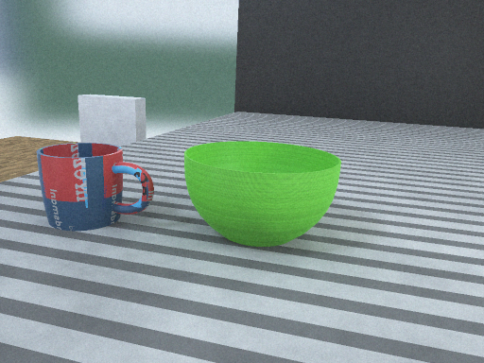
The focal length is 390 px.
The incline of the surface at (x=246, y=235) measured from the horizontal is 49°.
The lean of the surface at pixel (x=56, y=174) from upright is 1°.
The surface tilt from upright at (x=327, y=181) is 3°.
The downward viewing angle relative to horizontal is 15°.
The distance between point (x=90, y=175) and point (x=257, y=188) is 152 millimeters.
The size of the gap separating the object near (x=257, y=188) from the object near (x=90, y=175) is 30 millimeters.
